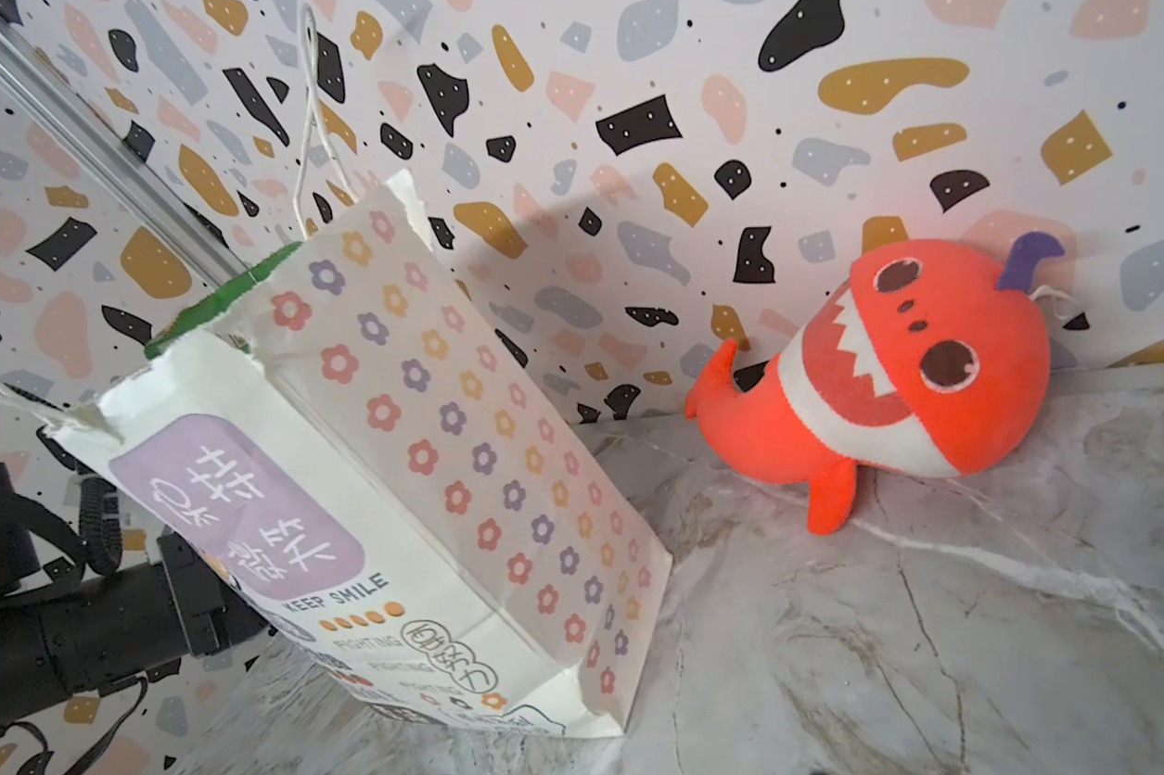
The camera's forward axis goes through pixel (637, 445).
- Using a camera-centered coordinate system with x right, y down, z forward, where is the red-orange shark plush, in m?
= (0.130, -0.030, 0.292)
